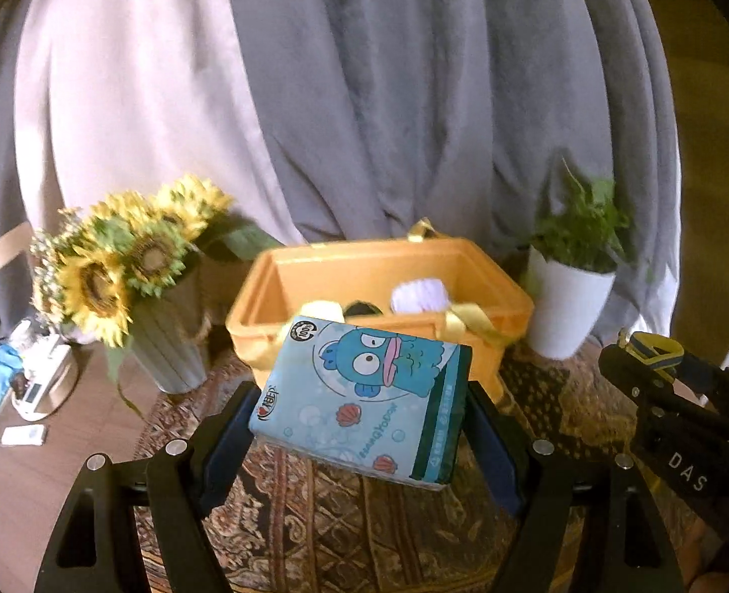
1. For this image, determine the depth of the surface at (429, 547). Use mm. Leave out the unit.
200
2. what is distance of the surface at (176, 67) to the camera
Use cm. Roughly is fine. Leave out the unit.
26
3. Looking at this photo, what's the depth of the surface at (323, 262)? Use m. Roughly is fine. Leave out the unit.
0.41
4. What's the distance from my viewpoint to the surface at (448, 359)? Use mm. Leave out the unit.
104
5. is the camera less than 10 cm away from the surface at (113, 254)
nope
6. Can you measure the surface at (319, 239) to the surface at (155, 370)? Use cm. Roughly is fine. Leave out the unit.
34
